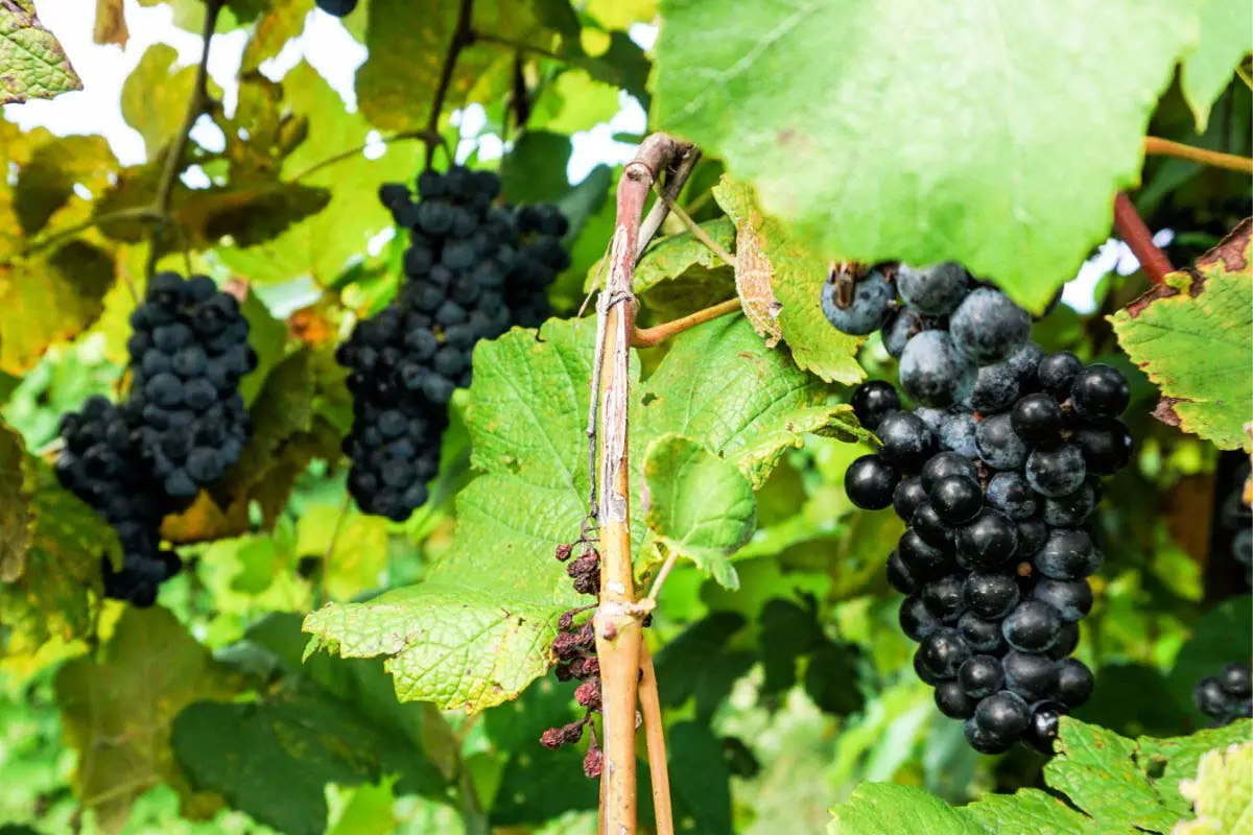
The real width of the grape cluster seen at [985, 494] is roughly 2.9 in.
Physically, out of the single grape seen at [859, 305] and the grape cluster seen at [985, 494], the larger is the grape cluster.
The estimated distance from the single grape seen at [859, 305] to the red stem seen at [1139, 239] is 3.2 in.
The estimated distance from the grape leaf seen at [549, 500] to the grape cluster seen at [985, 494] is 4.8 in.
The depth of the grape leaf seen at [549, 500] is 19.2 in.
